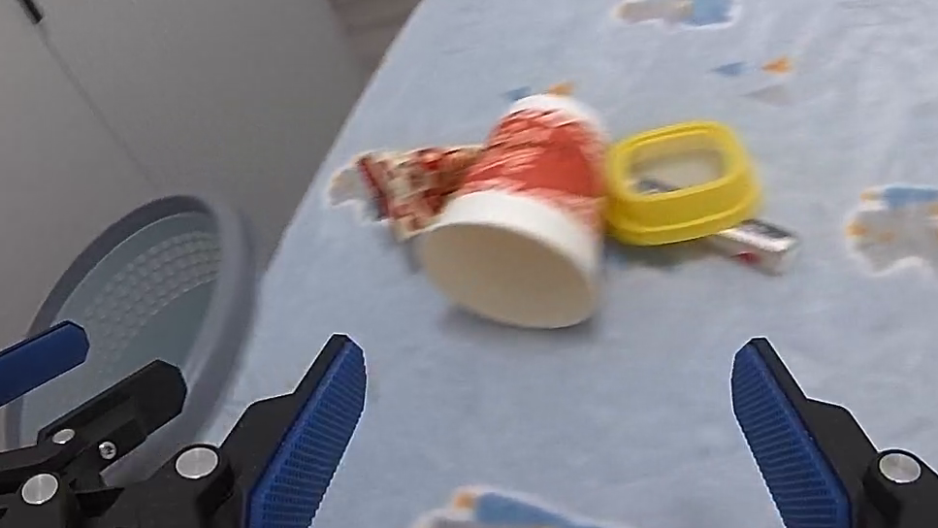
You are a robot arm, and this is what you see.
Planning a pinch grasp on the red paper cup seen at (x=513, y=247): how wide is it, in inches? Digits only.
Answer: 2.3
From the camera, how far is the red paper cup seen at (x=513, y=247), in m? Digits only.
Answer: 0.212
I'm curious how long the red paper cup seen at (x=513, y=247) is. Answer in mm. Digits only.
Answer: 95
